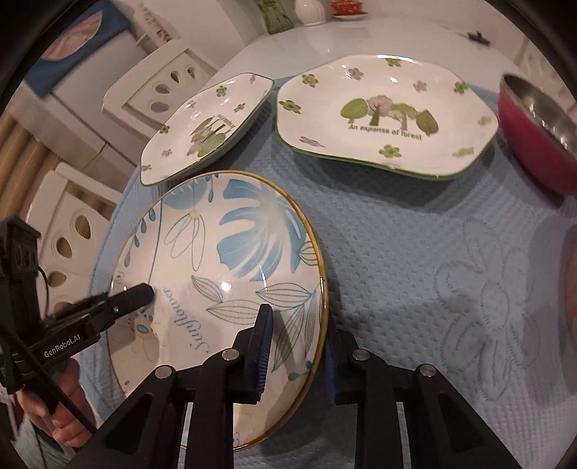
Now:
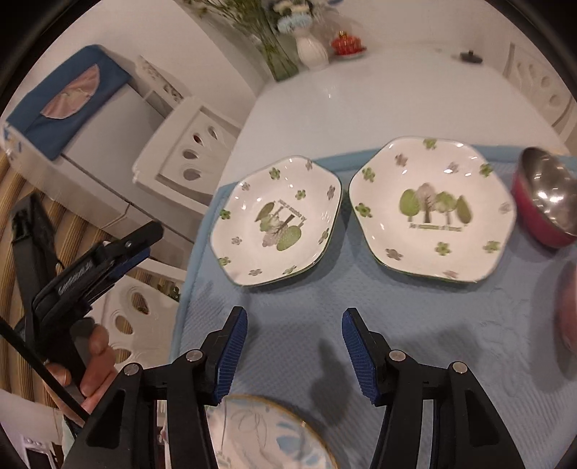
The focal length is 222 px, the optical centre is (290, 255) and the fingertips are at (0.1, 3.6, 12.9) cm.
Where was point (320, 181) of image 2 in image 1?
[258, 90]
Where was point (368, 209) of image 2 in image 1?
[297, 107]
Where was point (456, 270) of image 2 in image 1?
[403, 165]
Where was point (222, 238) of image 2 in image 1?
[153, 150]
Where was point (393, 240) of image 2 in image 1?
[321, 134]
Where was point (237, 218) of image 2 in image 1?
[174, 133]
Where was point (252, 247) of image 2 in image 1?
[177, 156]
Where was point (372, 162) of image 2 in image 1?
[317, 70]
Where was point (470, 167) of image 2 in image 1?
[441, 86]
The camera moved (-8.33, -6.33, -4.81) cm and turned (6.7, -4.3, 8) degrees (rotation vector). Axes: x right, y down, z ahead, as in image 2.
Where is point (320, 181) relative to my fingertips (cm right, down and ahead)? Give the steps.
Match in image 1: (258, 90)
Lens distortion: too large to triangulate
Depth ≈ 27.4 cm
Right of the camera ≈ 3.8 cm
Down from the camera ≈ -9.6 cm
Offset = (right, down, depth) - fingertips = (3.8, -9.6, 27.4) - (0.1, 3.6, 12.9) = (3.7, -13.2, 14.5) cm
Is that point where the fingertips would close? no
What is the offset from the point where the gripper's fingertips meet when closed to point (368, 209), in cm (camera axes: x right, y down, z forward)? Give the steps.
Match in image 1: (297, 107)
Lens distortion: too large to triangulate
Depth ≈ 22.9 cm
Right of the camera ≈ 8.6 cm
Down from the camera ≈ -5.0 cm
Offset = (right, down, depth) - fingertips = (8.6, -5.0, 22.9) - (0.1, 3.6, 12.9) = (8.5, -8.6, 10.0) cm
Is that point where the fingertips would close? no
